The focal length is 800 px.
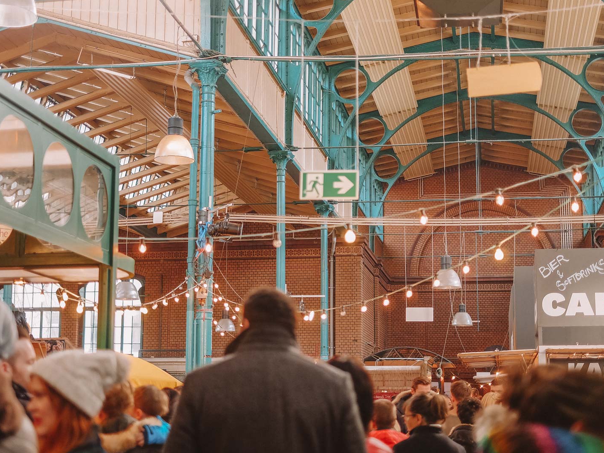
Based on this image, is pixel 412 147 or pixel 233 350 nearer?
pixel 233 350

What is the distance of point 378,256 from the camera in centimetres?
2734

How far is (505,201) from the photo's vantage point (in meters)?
28.5

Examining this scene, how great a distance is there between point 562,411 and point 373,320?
23.9 metres

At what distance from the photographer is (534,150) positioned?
2405 centimetres

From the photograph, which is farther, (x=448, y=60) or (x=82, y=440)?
(x=448, y=60)

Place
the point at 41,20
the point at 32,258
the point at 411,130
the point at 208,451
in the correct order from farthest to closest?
the point at 411,130
the point at 41,20
the point at 32,258
the point at 208,451

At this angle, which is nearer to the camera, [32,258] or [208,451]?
[208,451]

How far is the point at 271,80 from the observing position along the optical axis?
16060 mm

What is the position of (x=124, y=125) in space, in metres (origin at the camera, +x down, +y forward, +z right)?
(-2.35, 18.71, -4.13)

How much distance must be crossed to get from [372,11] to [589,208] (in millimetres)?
10690

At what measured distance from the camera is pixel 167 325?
2469cm

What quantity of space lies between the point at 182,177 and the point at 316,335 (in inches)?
236

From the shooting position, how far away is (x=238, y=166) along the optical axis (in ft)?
65.2

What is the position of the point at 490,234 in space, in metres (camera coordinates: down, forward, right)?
(0.30, 28.66, 6.74)

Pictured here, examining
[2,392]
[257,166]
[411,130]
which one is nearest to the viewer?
[2,392]

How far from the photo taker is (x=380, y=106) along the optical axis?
22440 mm

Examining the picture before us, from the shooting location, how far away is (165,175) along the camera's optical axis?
22.3 m

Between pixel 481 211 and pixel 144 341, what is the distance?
41.4 feet

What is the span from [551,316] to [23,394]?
9694mm

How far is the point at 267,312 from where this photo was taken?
8.68 ft

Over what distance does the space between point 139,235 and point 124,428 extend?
858 inches

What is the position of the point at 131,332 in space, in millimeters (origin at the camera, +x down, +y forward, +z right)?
(3298, 25189, -5324)
